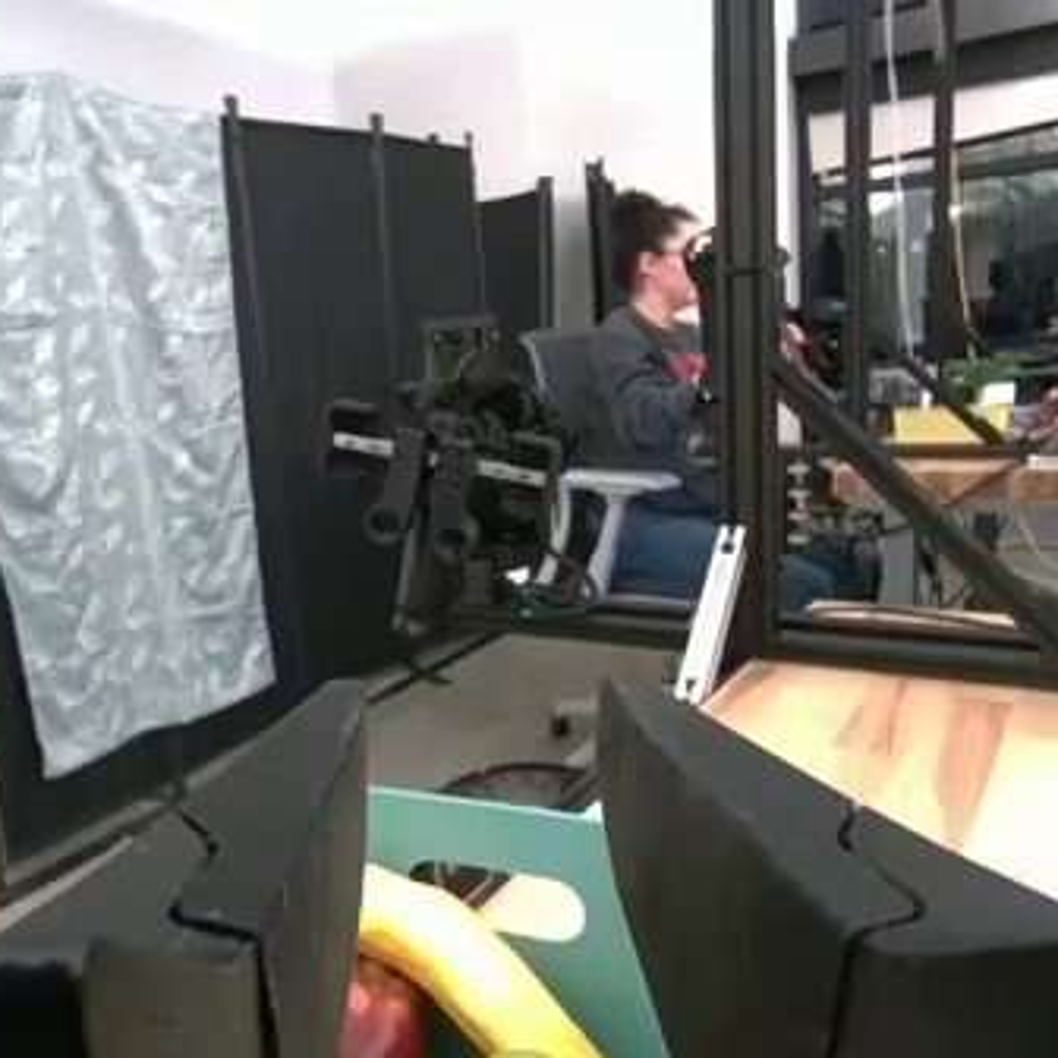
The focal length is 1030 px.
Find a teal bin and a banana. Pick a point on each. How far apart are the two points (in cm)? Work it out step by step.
Teal bin: pixel (426, 829), depth ≈ 34.1 cm
Banana: pixel (426, 933), depth ≈ 30.0 cm
Difference across the image ≈ 2.0 cm
Depth difference = 34.1 − 30.0 = 4.1 cm
Distance = √(difference across the image² + depth difference²) = √(2.0² + 4.1²) = 4.6 cm
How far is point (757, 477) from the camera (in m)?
0.78
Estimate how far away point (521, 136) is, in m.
3.57
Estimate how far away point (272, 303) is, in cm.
253.3
